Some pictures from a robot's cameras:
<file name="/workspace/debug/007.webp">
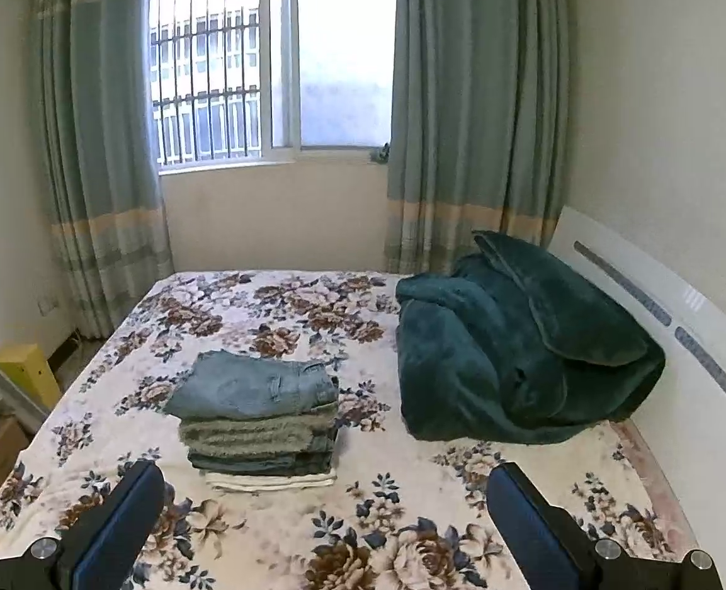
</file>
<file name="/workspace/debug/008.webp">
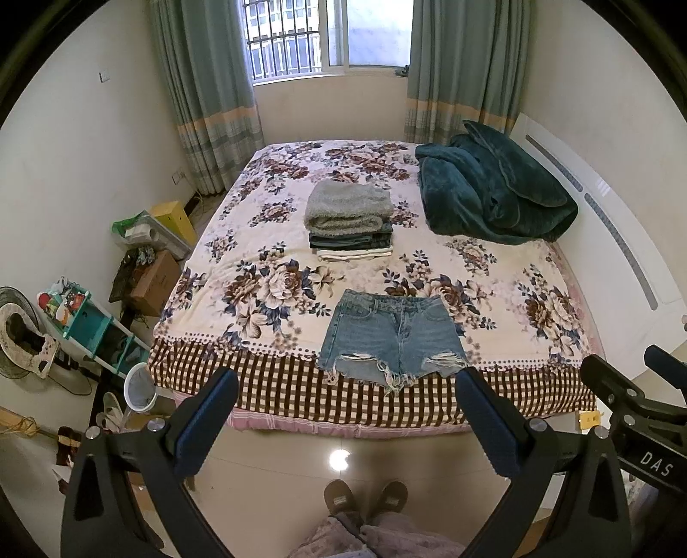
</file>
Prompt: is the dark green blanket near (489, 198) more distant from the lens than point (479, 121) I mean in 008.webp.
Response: no

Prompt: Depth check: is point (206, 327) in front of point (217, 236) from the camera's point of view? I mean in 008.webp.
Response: yes

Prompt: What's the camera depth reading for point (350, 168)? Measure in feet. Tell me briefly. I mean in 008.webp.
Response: 4.8 feet or so.

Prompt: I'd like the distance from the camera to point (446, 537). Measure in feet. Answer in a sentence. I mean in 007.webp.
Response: The depth is 2.3 feet.

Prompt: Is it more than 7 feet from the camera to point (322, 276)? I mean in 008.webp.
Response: no

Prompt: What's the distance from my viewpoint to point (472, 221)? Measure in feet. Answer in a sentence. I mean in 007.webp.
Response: It's roughly 6.2 feet from the lens.

